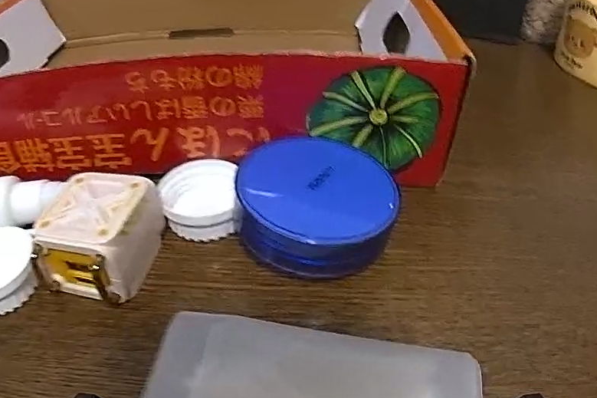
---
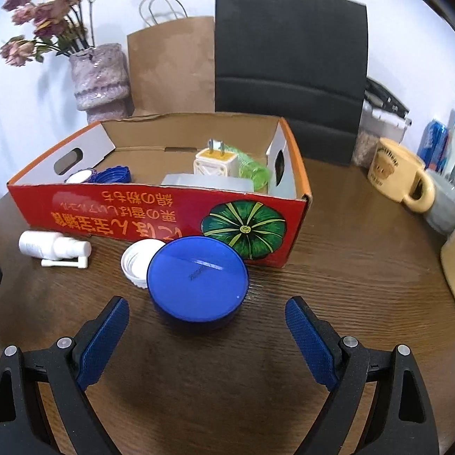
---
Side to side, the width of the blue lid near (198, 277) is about 64 mm.
